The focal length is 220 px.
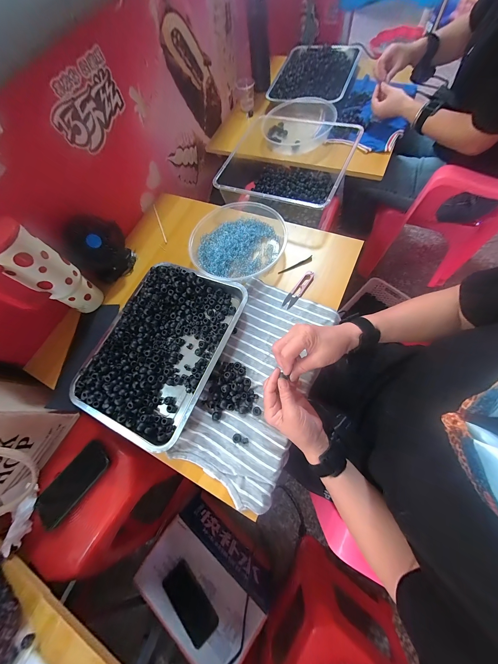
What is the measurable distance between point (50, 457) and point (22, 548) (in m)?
0.16

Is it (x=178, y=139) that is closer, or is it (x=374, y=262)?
(x=178, y=139)

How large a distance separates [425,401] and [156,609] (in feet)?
2.80

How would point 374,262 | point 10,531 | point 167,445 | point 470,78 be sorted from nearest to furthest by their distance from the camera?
1. point 167,445
2. point 10,531
3. point 470,78
4. point 374,262

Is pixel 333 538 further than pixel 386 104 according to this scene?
No

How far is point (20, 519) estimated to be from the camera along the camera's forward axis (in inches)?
17.75

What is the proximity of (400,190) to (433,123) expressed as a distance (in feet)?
0.55

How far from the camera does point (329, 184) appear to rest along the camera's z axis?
0.67m

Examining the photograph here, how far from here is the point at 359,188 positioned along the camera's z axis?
74.5 cm

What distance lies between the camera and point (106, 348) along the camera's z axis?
0.46 meters

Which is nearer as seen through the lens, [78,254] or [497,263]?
[78,254]

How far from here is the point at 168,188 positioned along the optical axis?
2.287 ft

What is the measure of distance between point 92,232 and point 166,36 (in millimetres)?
514

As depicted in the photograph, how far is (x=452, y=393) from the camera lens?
0.39 m

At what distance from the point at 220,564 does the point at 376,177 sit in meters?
1.18

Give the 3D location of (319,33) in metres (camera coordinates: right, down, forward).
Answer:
(0.333, -1.410, 1.048)

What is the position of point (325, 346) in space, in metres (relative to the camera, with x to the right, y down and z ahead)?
(0.112, 0.021, 0.324)

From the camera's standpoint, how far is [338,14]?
3.154 ft

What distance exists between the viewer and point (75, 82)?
41.8cm

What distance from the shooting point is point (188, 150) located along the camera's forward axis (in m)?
0.72

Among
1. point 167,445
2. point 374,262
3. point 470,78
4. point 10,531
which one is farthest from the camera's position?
point 374,262

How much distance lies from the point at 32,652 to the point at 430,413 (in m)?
0.77

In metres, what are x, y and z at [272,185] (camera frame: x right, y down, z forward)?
(0.072, -0.455, 0.685)
